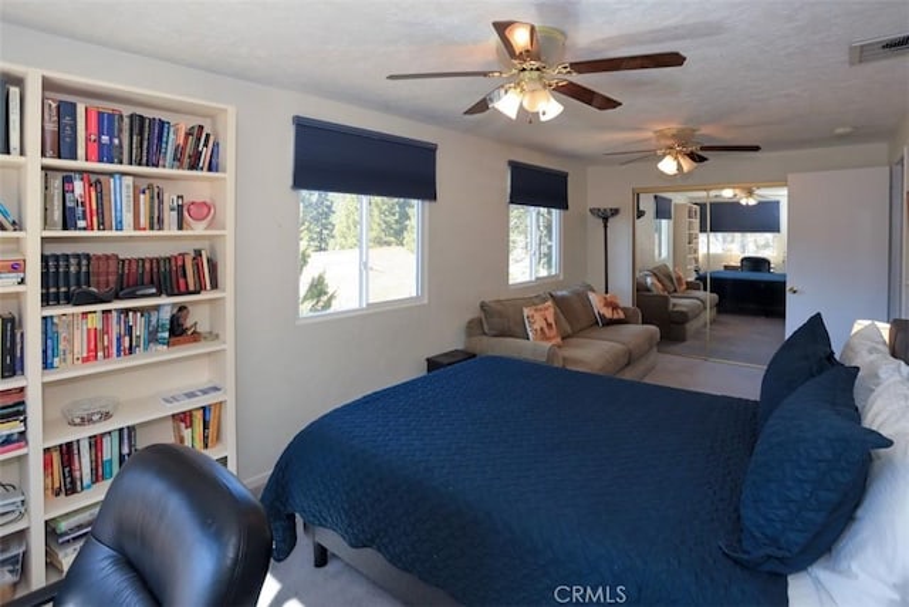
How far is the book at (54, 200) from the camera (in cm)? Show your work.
Endpoints: (53, 171), (53, 230)
True span ≈ 24.3 cm
Span in pixels = 230 − 171 = 59 px
Focal length ≈ 510 px
Distance from the camera = focal length × true span ÷ span in pixels = 510 × 24.3 ÷ 59 = 210.1 cm
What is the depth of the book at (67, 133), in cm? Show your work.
Endpoints: (67, 101), (68, 159)
True span ≈ 24.2 cm
Span in pixels = √((68 − 67)² + (159 − 101)²) = 58 px
Distance from the camera = focal length × true span ÷ span in pixels = 510 × 24.2 ÷ 58 = 212.8 cm
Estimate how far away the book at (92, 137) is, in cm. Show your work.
Endpoints: (92, 106), (92, 162)
True span ≈ 23.9 cm
Span in pixels = 162 − 106 = 56 px
Distance from the camera = focal length × true span ÷ span in pixels = 510 × 23.9 ÷ 56 = 217.7 cm
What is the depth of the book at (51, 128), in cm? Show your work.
Endpoints: (50, 98), (50, 158)
True span ≈ 24.5 cm
Span in pixels = 158 − 98 = 60 px
Distance from the camera = focal length × true span ÷ span in pixels = 510 × 24.5 ÷ 60 = 208.2 cm
